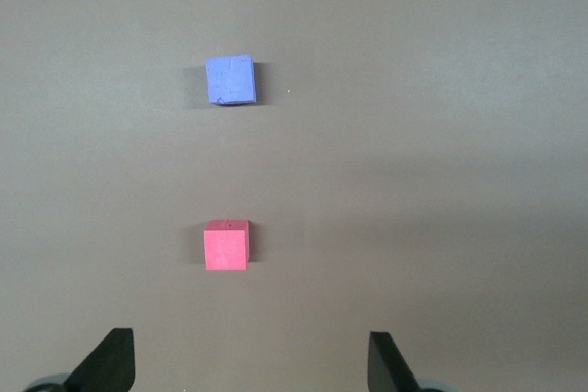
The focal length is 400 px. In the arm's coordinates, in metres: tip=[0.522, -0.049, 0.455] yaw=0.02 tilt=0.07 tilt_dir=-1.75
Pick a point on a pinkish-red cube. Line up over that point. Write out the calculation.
Pinkish-red cube: at (225, 245)
Where the gripper would land: (274, 197)
Offset right in the picture ≈ -0.070 m
Offset up in the picture ≈ -0.061 m
Picture right, in the arm's axes = (cos(yaw), sin(yaw)) = (cos(0.02), sin(0.02)) = (1.000, 0.020)
Picture up, in the arm's axes = (-sin(yaw), cos(yaw)) = (-0.020, 1.000)
Move = offset right × picture right + offset up × picture up = -0.070 × (1.000, 0.020) + (-0.061) × (-0.020, 1.000) = (-0.069, -0.062) m
Target = tip + move = (0.522, -0.049) + (-0.069, -0.062) = (0.453, -0.111) m
Length of the move = √((-0.069)² + (-0.062)²) = 0.093 m
Lined up before the move (within 0.02 m)? 0.093 ≥ 0.02, so no
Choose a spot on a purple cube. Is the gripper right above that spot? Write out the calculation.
Purple cube: at (229, 79)
Where the gripper would land: (274, 197)
Offset right in the picture ≈ -0.054 m
Offset up in the picture ≈ 0.168 m
Picture right, in the arm's axes = (cos(yaw), sin(yaw)) = (cos(0.02), sin(0.02)) = (1.000, 0.020)
Picture up, in the arm's axes = (-sin(yaw), cos(yaw)) = (-0.020, 1.000)
Move = offset right × picture right + offset up × picture up = -0.054 × (1.000, 0.020) + 0.168 × (-0.020, 1.000) = (-0.057, 0.167) m
Target = tip + move = (0.522, -0.049) + (-0.057, 0.167) = (0.465, 0.118) m
Length of the move = √((-0.057)² + 0.167²) = 0.176 m
Lined up (within 0.02 m)? 0.176 ≥ 0.02, so no
